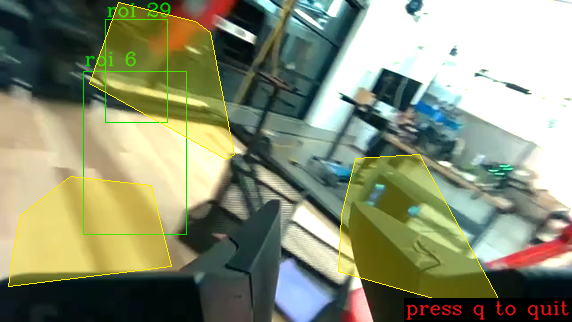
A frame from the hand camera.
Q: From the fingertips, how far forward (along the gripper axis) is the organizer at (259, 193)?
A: To be level with the organizer at (259, 193), the gripper must still advance 243 millimetres.
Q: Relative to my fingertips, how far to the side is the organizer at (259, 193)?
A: Measured left/right from the fingertips, the organizer at (259, 193) sits 53 millimetres to the left.
